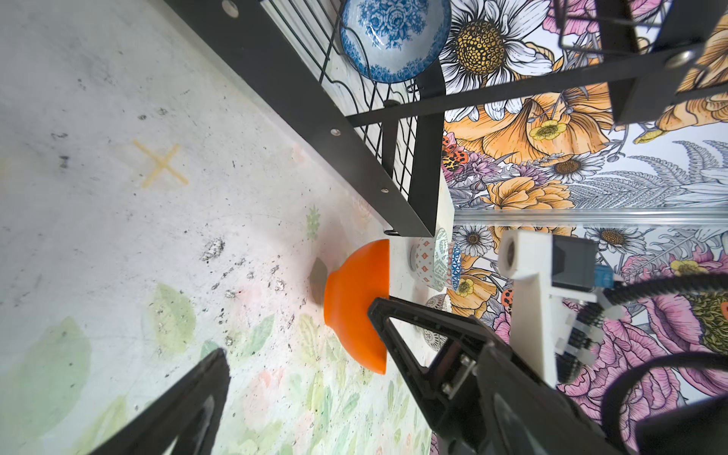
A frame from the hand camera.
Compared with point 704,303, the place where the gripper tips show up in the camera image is lower.
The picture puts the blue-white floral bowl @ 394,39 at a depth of 322 millimetres.
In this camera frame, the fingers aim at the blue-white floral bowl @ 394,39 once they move up.
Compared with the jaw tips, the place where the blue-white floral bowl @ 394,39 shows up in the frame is higher.
